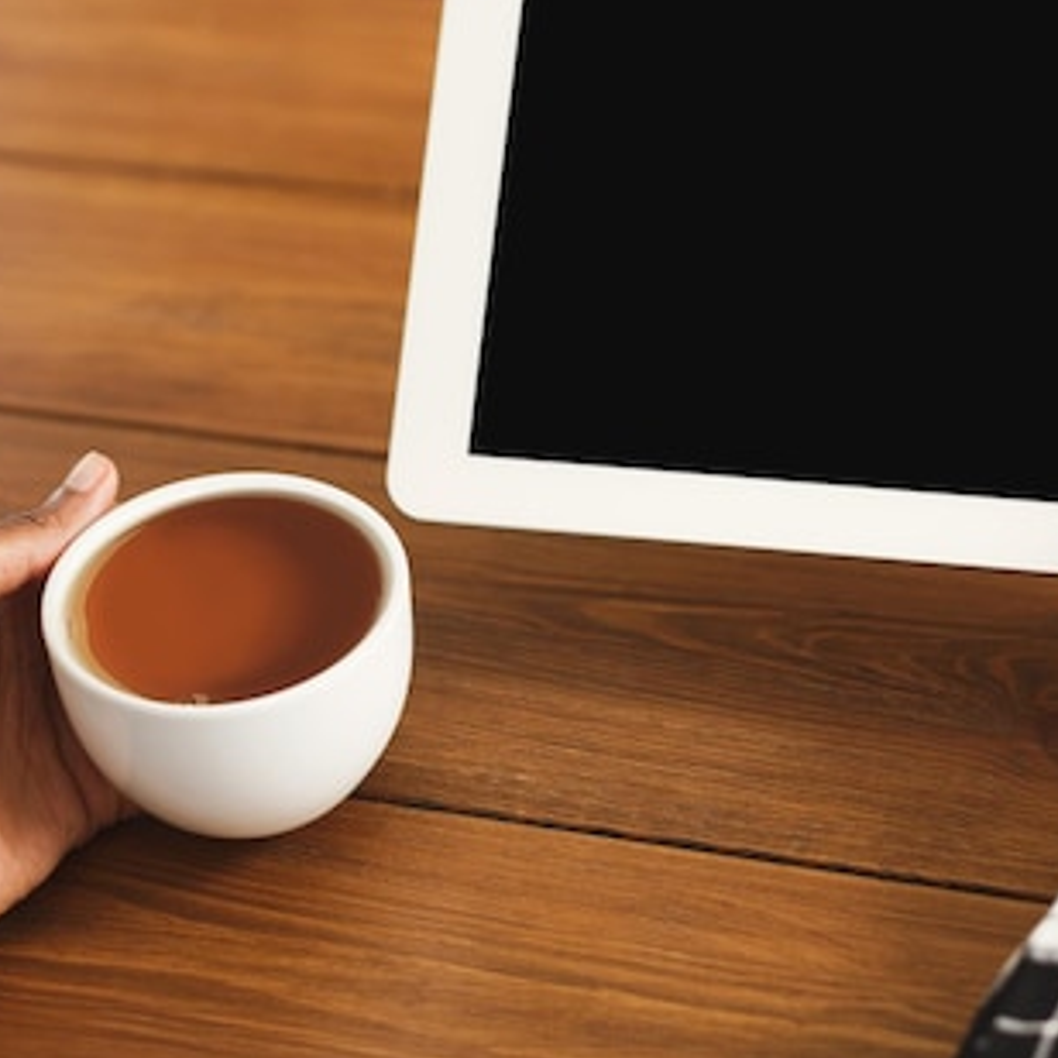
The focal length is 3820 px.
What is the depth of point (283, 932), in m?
0.965
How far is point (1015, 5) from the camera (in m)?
1.022
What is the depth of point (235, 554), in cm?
98.5
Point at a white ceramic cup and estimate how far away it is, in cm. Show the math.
Position in the image: (249, 733)
Opposite edges: (53, 671), (407, 699)
Apparent size = √((407 − 53)² + (699 − 671)²) = 355 px
True size ≈ 8.9 cm
Distance from the camera = focal length × true size / apparent size = 3820 × 8.9 / 355 = 95.8 cm
